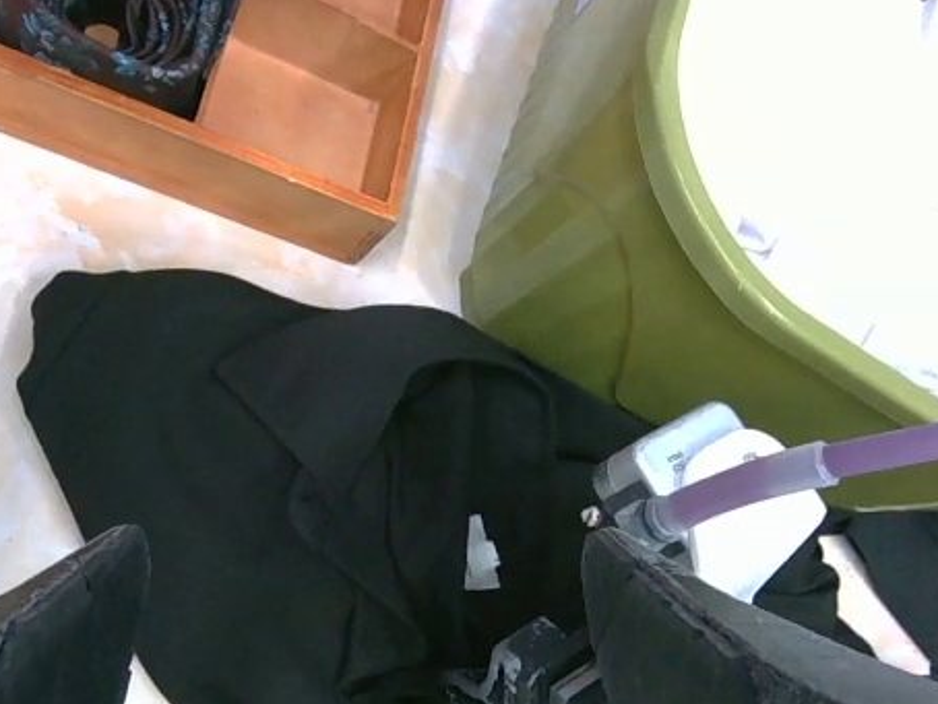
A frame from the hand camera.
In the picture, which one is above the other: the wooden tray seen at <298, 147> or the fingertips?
the wooden tray seen at <298, 147>
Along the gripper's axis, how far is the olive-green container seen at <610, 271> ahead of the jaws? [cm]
15.2
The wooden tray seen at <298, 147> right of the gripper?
no
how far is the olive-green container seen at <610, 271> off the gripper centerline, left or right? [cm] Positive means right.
8.6
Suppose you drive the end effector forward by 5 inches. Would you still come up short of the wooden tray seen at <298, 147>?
yes
